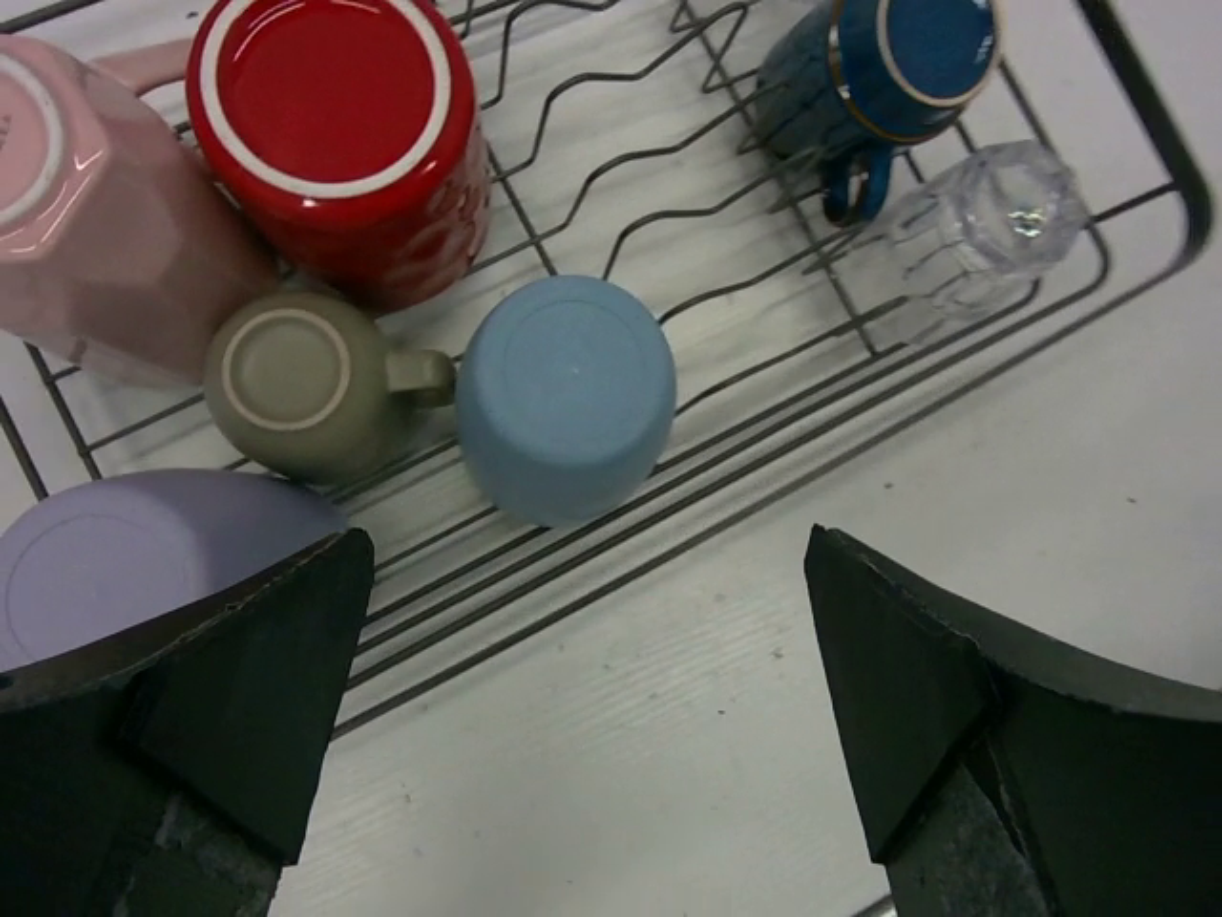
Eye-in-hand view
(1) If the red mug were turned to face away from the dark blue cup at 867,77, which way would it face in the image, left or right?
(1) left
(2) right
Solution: (1) left
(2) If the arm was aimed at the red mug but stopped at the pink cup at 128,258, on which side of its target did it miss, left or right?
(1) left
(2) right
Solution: (1) left
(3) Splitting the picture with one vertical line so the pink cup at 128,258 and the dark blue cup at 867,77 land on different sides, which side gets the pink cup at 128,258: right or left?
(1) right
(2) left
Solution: (2) left
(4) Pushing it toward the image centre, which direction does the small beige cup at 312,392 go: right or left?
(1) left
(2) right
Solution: (2) right
